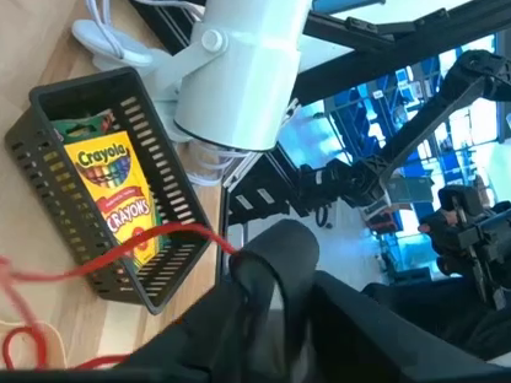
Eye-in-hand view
How far forward of the tool tip is the yellow-and-green crayon box at [113, 185], along the tool axis (cm)? Reply in plain English.
Answer: In the gripper's forward direction, the gap from the tips to the yellow-and-green crayon box at [113, 185] measures 17.7cm.
Could you tell me how far to the left or right the yellow-and-green crayon box at [113, 185] is from the fingers (cm)? Reply in plain English.
Answer: The horizontal offset in the image from the tool tip to the yellow-and-green crayon box at [113, 185] is 10.3cm to the left.
